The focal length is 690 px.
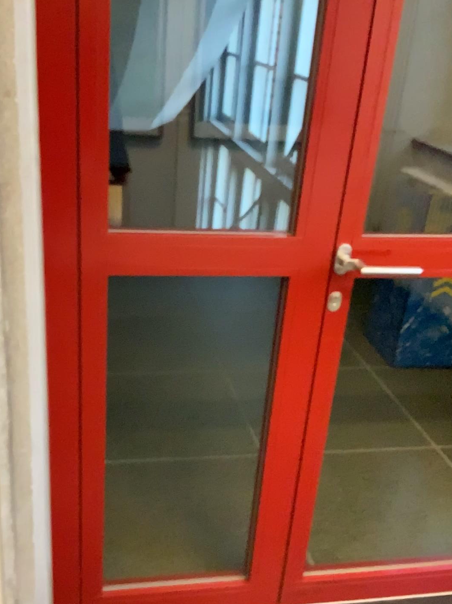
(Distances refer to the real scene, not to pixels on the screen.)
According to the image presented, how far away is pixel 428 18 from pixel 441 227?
175 centimetres

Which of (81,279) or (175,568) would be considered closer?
(81,279)

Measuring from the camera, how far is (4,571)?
161cm

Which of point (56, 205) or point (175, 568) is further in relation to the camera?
point (175, 568)

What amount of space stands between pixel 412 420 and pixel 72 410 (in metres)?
1.84

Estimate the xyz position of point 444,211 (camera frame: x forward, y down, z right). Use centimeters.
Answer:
(319, -41, 99)

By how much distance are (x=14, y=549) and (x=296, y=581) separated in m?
0.79

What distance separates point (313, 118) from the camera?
56.0 inches

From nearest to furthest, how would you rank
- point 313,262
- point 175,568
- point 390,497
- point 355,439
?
point 313,262
point 175,568
point 390,497
point 355,439

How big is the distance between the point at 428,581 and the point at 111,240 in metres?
1.40

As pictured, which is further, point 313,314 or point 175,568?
point 175,568

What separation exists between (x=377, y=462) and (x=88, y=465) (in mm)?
1373

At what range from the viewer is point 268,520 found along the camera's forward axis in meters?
1.80

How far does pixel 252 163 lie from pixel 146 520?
8.55 ft

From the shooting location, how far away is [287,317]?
161 centimetres

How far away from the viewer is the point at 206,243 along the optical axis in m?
1.47

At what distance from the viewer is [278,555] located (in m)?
1.84

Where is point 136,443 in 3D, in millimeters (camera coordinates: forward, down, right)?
(2629, 546, -346)

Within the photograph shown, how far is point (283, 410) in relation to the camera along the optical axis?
5.47 ft

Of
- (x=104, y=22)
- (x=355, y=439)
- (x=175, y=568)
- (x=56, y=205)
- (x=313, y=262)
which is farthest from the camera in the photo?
(x=355, y=439)

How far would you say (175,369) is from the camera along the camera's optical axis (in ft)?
10.5

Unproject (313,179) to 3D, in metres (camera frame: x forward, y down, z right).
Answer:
(1.45, -0.25, 0.18)

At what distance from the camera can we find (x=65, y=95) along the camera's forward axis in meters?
1.29
